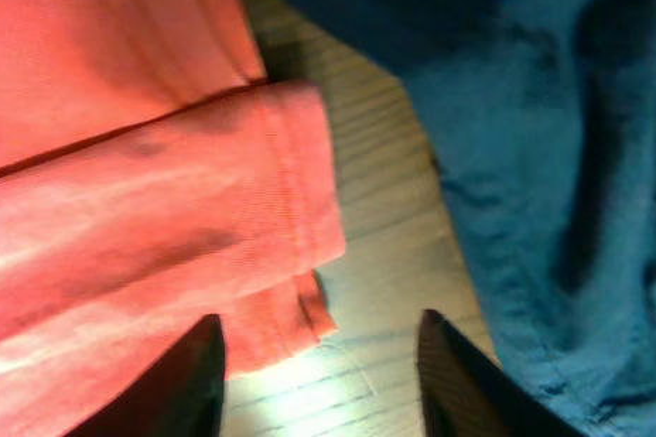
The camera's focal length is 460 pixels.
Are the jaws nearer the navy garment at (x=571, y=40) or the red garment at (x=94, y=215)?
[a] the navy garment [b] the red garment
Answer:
[b]
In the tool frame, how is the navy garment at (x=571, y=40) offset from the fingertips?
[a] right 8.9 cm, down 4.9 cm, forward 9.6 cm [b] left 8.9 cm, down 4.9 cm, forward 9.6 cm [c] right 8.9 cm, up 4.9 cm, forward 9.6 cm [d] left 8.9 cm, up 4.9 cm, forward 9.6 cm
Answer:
[c]
